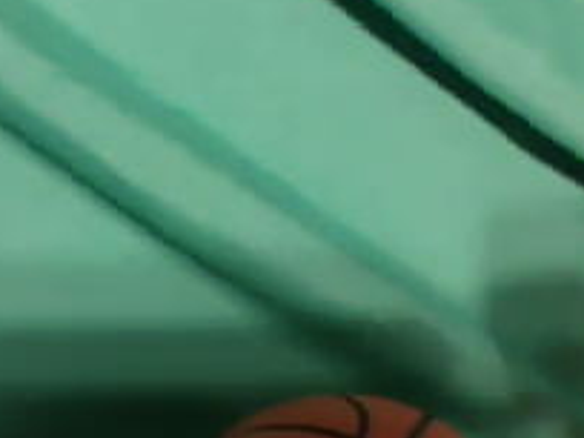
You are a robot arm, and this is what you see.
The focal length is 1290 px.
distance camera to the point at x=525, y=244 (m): 0.261
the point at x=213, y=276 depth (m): 0.247
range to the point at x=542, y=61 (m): 0.257
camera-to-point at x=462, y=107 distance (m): 0.257
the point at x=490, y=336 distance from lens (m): 0.260
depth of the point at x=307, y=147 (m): 0.250
